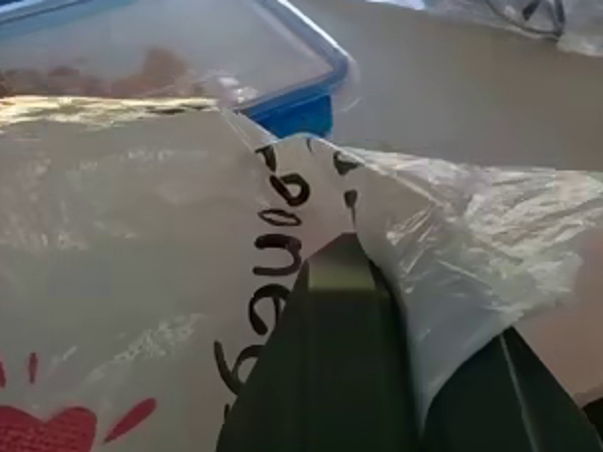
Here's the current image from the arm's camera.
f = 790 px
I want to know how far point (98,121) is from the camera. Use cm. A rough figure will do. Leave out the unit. 12
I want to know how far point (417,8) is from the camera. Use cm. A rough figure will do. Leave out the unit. 49
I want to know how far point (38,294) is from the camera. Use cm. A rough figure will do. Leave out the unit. 11
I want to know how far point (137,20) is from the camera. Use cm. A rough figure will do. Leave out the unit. 36
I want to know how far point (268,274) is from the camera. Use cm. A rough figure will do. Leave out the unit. 11
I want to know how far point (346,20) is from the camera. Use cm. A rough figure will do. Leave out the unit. 49
